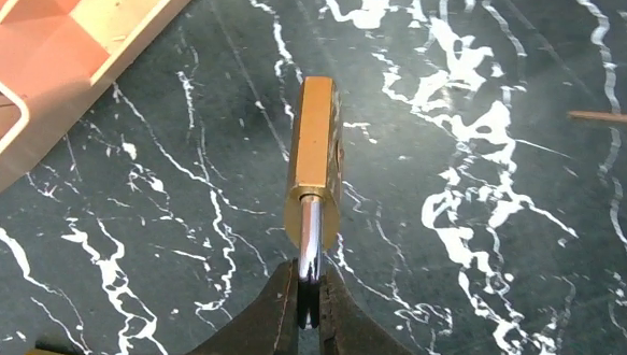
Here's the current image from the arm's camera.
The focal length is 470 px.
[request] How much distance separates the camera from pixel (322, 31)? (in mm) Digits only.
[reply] 216
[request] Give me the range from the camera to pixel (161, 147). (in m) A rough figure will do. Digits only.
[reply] 0.23
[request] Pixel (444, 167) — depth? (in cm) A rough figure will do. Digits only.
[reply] 24
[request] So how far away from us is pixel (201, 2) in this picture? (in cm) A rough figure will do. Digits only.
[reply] 21
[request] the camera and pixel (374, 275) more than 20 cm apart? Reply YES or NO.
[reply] YES
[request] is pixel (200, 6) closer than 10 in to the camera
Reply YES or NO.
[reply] YES
